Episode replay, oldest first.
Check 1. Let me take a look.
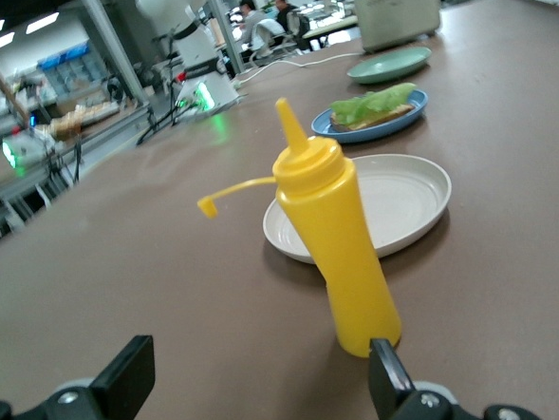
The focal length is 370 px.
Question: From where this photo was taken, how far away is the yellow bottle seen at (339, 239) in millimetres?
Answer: Approx. 195 mm.

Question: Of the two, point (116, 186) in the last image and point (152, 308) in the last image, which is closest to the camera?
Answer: Point (152, 308) in the last image.

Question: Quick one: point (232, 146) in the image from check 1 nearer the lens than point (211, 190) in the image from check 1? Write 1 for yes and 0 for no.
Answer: 0

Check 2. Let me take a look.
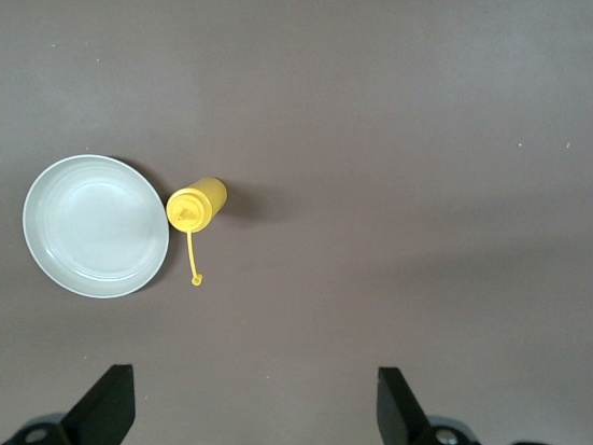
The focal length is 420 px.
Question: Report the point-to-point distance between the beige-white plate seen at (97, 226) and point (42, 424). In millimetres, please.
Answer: Approx. 512 mm.

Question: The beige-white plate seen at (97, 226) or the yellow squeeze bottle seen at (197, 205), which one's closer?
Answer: The yellow squeeze bottle.

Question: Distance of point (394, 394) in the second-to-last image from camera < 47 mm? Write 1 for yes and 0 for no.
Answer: 0

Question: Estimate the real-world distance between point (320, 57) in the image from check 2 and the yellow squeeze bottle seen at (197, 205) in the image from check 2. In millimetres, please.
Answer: Approx. 264 mm.

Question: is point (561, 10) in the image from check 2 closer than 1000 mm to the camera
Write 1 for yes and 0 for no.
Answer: 1

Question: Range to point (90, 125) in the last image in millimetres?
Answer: Approx. 551 mm.

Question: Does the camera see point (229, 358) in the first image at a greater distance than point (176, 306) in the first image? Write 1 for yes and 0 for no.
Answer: 0

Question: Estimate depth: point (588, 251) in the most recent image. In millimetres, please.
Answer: Approx. 596 mm.

